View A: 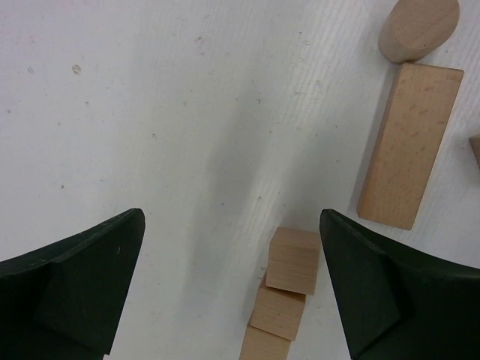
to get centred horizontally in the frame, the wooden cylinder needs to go left.
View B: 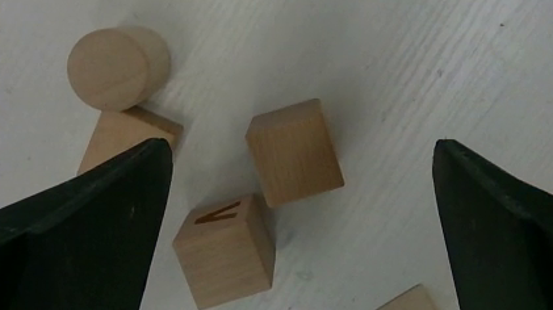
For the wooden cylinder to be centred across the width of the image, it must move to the right.
